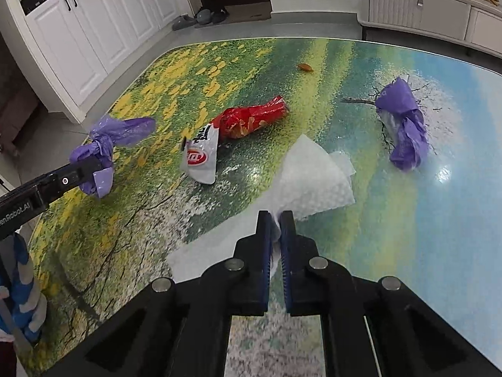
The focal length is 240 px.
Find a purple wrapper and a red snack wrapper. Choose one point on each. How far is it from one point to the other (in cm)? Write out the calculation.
Purple wrapper: pixel (397, 99), depth ≈ 15.0 cm
Red snack wrapper: pixel (236, 122), depth ≈ 18.6 cm
Gap across the image ≈ 12.1 cm
Depth gap = 18.6 − 15.0 = 3.6 cm
Distance = √(gap across the image² + depth gap²) = √(12.1² + 3.6²) = 12.6 cm
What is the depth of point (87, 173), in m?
0.15
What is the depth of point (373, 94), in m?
0.20
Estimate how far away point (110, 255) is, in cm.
14.9
